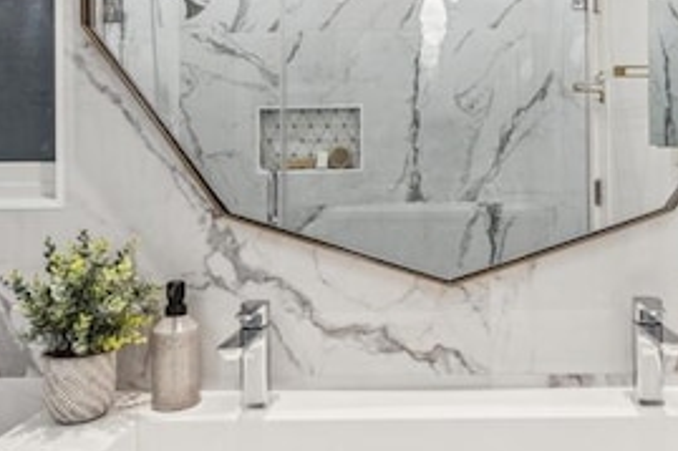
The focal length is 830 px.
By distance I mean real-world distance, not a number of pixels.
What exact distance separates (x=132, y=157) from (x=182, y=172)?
0.08m

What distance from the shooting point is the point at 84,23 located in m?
1.19

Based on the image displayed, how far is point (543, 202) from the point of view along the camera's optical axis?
1123 mm

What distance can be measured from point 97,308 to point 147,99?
0.30m

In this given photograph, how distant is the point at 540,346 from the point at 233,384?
442mm

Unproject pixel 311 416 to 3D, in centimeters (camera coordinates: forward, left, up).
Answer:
(111, 3, -25)

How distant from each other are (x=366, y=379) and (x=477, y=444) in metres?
0.20

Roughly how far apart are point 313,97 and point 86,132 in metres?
0.33

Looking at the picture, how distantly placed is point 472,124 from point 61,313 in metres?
0.58

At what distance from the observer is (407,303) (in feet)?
3.89

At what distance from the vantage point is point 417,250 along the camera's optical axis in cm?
116

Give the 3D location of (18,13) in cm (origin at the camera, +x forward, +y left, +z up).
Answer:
(134, 49, 33)

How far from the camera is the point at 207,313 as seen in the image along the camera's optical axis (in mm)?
1222

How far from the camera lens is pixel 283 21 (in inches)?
45.0

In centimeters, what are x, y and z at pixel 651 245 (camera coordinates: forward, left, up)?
(114, -45, -3)

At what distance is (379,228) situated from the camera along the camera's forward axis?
3.82 feet

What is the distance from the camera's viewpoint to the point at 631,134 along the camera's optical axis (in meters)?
1.10

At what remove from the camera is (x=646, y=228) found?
1136mm
